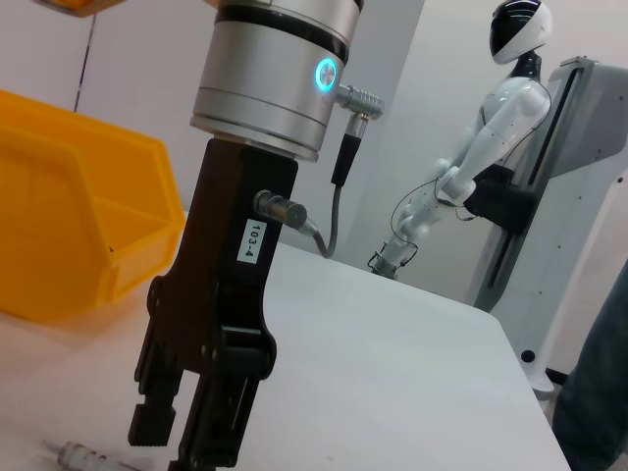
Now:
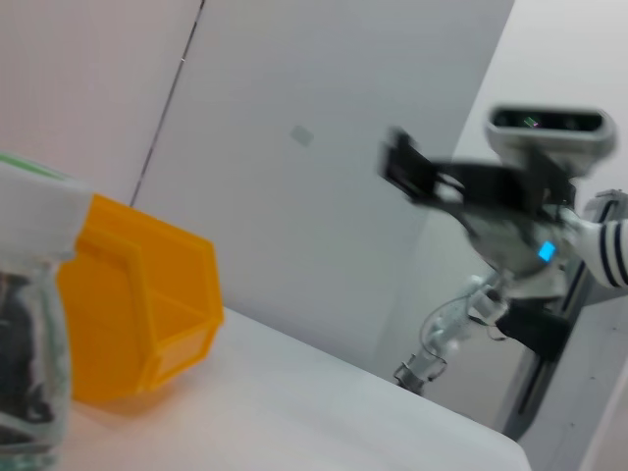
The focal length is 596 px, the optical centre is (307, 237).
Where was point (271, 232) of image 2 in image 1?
hidden
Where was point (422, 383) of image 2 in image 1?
[395, 268]
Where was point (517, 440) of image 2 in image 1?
[490, 312]
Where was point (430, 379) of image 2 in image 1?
[402, 264]
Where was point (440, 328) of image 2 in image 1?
[409, 214]
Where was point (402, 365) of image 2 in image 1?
[375, 254]
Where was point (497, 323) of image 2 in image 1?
[465, 203]
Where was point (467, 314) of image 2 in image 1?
[436, 197]
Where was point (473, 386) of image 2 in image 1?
[444, 266]
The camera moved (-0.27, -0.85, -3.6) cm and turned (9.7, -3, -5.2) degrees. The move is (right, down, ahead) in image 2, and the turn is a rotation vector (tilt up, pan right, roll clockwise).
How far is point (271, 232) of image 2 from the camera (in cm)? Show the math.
Same point in image 1: hidden, so can't triangulate
Estimated depth ≈ 83.8 cm
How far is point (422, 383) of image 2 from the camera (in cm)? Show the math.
Same point in image 1: (395, 268)
Lens distortion: small
Corrected for the turn = (395, 268) rotated by (-9.7, 3, 5.2) degrees = (422, 381)
Shift in y = 381 − 383 = -2 px, too small to triangulate
Estimated depth ≈ 197.8 cm
